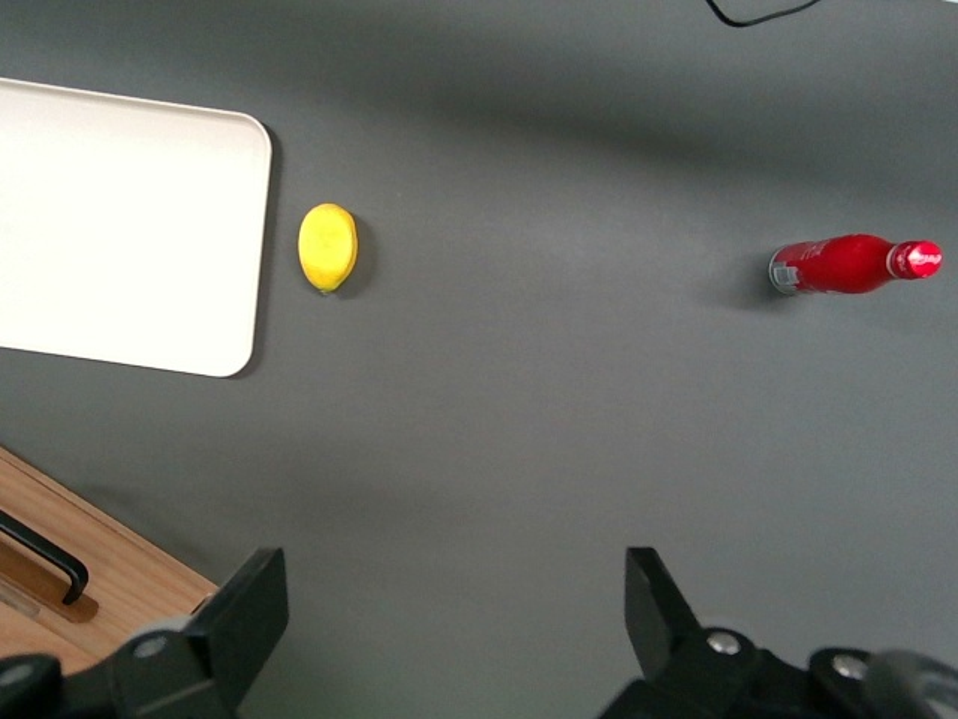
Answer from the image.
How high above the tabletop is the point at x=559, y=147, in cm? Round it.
Its height is 0 cm.
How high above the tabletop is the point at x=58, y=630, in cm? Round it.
It's 16 cm up.
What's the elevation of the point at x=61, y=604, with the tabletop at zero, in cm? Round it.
It's 14 cm up.
